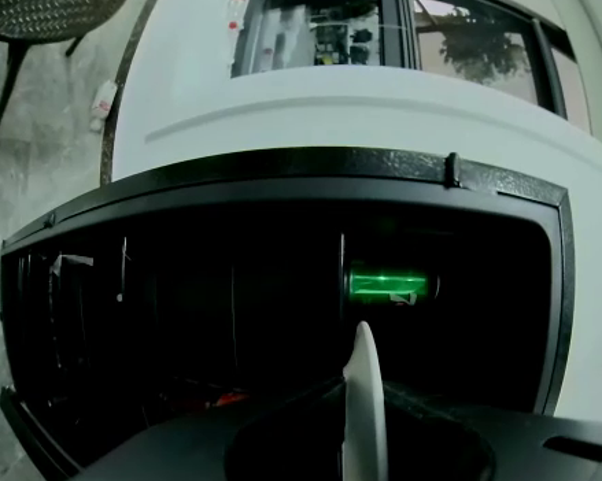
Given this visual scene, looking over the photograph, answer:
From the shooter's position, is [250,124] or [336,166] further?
[250,124]

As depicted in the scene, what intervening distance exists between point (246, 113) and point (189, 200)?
0.472m

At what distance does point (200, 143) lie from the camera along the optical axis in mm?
524

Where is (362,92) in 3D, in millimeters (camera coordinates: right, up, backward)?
(121, 346, -426)

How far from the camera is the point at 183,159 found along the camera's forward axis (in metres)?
0.537

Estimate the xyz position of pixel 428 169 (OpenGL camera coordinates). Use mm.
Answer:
(68, 43, -101)

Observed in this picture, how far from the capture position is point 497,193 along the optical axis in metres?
0.091

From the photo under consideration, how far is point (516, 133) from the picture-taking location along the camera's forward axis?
34.7cm

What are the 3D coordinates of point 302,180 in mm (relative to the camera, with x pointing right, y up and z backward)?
(0, 33, -114)

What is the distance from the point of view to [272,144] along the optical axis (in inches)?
18.88

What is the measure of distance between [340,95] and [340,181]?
0.452 m

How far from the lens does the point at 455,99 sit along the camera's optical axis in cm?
37.5

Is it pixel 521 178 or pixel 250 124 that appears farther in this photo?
pixel 250 124

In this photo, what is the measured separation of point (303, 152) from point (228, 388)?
45.0 centimetres

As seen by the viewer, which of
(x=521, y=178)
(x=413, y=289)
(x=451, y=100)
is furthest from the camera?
(x=451, y=100)

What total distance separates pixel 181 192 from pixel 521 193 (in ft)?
0.701

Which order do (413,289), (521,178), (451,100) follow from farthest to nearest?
(451,100) → (413,289) → (521,178)

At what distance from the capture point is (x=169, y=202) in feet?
0.427

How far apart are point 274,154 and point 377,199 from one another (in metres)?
0.063

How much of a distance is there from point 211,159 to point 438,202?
0.135 meters

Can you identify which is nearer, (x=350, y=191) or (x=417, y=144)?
(x=350, y=191)

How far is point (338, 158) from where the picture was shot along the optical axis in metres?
0.112

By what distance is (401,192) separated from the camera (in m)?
0.103
